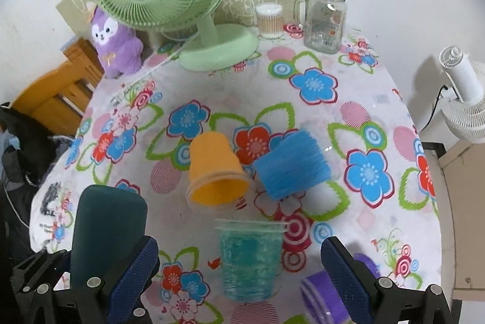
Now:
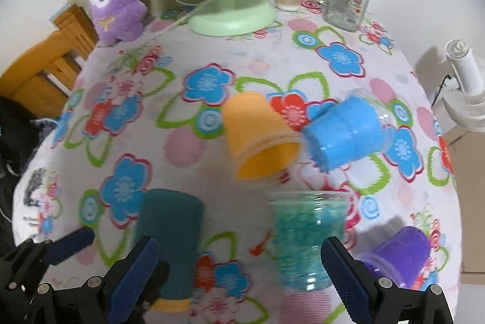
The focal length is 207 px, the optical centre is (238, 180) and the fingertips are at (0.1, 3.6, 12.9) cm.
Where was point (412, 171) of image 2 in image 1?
[379, 195]
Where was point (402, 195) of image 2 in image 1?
[363, 220]
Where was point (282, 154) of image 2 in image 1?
[231, 187]
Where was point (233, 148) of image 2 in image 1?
[190, 181]
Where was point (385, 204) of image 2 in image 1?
[341, 230]
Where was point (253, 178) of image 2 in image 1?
[210, 205]
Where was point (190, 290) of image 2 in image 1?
[163, 291]
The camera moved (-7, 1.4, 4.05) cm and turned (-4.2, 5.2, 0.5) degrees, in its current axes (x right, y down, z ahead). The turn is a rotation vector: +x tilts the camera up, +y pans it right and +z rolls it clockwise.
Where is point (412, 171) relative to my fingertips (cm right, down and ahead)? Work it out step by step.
In image 1: (379, 195)
Lens distortion: too large to triangulate
Depth by eye ≈ 20.7 cm
Right of the camera ≈ 23.6 cm
Down from the camera ≈ -1.3 cm
Offset = (right, down, depth) − fingertips = (23.6, -1.3, 20.7) − (0.1, 3.6, 12.9) = (23.5, -4.9, 7.8) cm
Would closing now pinch that exact spot? no
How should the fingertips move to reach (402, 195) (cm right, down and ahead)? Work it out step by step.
In image 1: (363, 220)
Lens distortion: too large to triangulate
Depth by eye ≈ 20.1 cm
Right of the camera ≈ 20.7 cm
Down from the camera ≈ 1.9 cm
Offset = (right, down, depth) − fingertips = (20.7, 1.9, 20.1) − (0.1, 3.6, 12.9) = (20.6, -1.7, 7.2) cm
Would closing now pinch that exact spot? no
